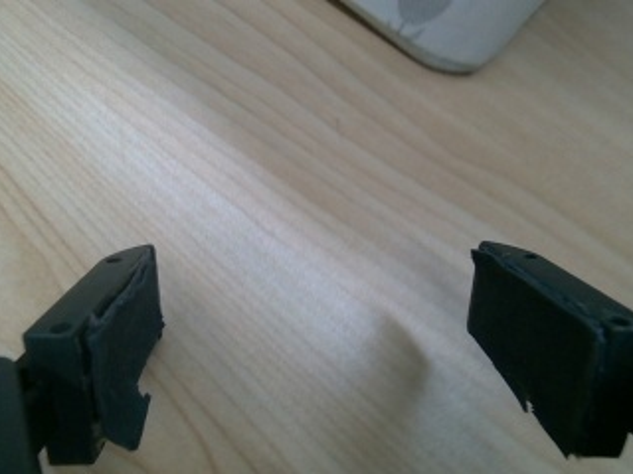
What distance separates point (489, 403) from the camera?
0.386ft

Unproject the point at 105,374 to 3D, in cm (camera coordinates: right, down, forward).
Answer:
(-3.2, 2.1, 6.3)

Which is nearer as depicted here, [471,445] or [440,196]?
[471,445]

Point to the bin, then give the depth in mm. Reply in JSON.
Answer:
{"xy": [444, 30], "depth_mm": 154}

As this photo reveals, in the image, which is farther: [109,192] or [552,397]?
[109,192]

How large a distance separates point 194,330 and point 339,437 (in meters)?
0.044

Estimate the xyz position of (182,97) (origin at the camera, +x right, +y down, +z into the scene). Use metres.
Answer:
(-0.043, -0.045, 0.135)

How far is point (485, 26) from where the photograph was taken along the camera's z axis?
15.1cm

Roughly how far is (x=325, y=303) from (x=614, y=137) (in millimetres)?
140

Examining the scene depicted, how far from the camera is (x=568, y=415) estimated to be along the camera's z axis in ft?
0.236

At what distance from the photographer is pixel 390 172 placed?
0.466 ft

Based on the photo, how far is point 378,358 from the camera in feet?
0.378

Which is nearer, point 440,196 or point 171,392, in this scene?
point 171,392

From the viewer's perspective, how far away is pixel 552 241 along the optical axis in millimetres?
147

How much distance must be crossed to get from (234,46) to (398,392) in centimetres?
12.4

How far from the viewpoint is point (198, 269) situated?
0.370 ft

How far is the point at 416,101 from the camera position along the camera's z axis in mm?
159

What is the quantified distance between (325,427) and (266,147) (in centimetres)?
8.3
